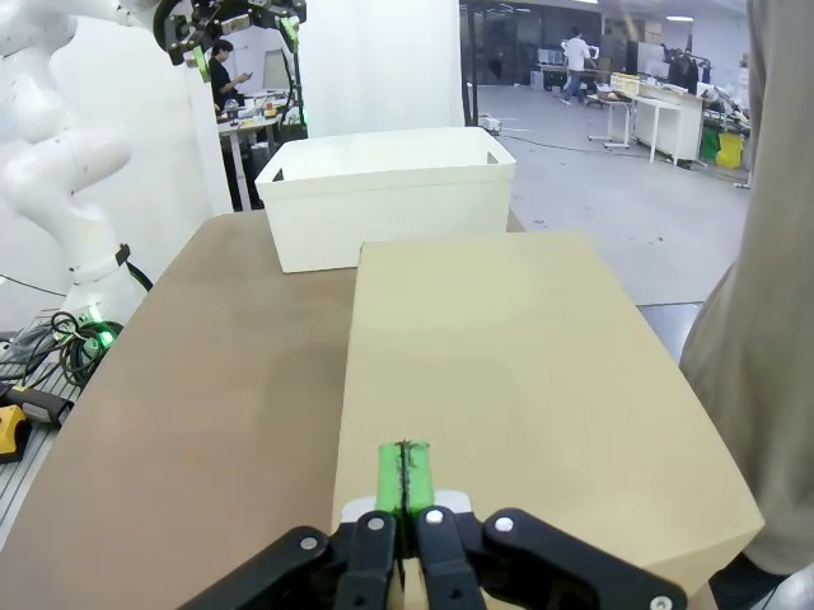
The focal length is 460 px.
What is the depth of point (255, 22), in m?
0.410
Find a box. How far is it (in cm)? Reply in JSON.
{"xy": [337, 193], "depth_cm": 58.5}
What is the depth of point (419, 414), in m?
0.254
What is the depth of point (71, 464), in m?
0.366
